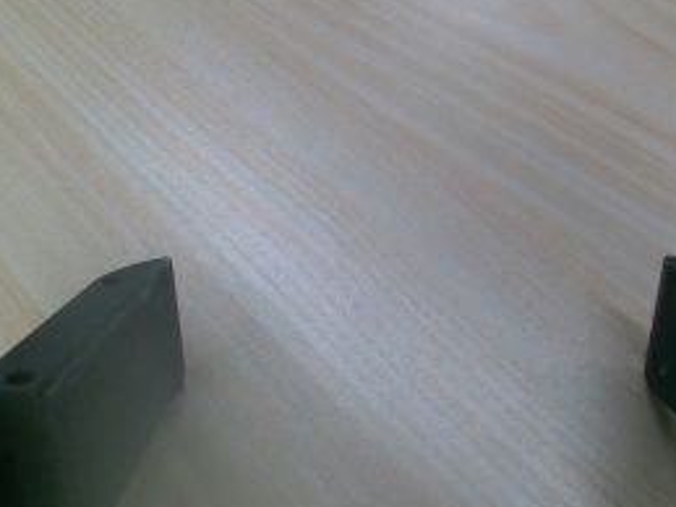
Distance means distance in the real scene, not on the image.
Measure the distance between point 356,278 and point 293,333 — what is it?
0.63 inches

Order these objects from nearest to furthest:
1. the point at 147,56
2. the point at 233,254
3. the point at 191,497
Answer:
the point at 191,497
the point at 233,254
the point at 147,56

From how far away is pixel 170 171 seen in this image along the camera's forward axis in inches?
4.87

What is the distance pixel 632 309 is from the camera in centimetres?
10.5

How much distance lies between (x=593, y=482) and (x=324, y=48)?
0.110 m

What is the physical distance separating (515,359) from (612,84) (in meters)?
0.074

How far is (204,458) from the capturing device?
9.6 cm

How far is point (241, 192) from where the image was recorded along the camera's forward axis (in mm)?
121

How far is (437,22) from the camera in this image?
0.143m

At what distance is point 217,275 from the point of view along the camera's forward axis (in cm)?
11.2

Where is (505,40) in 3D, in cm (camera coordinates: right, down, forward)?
(4.2, -5.3, 13.9)

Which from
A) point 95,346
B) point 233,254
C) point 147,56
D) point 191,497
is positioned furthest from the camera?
point 147,56

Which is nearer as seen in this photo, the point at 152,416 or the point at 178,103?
the point at 152,416

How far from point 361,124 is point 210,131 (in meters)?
0.034

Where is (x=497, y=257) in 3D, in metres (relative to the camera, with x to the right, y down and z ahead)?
(0.032, 0.001, 0.111)

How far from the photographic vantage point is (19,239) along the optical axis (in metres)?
0.117

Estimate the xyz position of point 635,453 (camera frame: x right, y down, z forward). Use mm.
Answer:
(50, 33, 92)

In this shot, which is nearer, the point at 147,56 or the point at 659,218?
the point at 659,218

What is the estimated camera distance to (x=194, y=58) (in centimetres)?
13.8

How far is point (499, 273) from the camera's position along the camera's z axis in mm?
109

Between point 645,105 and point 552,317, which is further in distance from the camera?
point 645,105

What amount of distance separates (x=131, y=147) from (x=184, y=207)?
0.021 meters

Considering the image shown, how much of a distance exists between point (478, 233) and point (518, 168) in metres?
0.019
